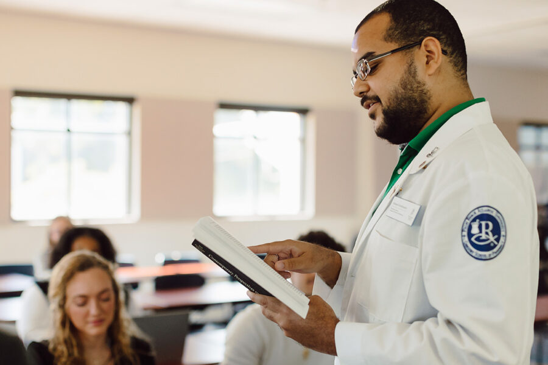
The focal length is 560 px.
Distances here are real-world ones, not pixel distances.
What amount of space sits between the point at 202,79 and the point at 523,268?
23.9 ft

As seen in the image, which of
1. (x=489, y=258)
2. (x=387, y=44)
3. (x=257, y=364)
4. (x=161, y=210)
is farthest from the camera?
(x=161, y=210)

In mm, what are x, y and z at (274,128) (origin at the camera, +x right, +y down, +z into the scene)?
(14, -843, 8664)

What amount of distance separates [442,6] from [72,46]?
673 centimetres

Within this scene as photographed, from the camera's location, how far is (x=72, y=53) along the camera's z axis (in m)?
7.21

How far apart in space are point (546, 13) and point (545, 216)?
3.53 metres

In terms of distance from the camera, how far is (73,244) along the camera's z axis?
3812 mm

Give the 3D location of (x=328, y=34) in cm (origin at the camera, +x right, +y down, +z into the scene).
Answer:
(78, -211, 798)

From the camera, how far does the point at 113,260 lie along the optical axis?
3.87 m

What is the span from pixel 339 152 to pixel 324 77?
4.02 ft

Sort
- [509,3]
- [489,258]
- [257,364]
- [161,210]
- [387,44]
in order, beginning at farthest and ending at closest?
[161,210], [509,3], [257,364], [387,44], [489,258]

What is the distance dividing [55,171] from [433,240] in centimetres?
710

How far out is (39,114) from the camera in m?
7.23

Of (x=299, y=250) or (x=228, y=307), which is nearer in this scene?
(x=299, y=250)

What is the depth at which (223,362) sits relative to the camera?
240 cm

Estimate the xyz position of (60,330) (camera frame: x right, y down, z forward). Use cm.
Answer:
(-93, 64, 243)

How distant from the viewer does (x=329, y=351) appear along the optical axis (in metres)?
1.19

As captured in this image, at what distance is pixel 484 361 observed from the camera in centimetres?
102

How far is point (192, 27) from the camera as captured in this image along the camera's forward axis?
7637 mm

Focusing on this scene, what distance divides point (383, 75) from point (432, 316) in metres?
0.55

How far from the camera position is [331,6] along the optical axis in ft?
21.7

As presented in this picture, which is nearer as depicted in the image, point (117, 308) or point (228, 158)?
point (117, 308)

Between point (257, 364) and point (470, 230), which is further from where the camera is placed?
point (257, 364)
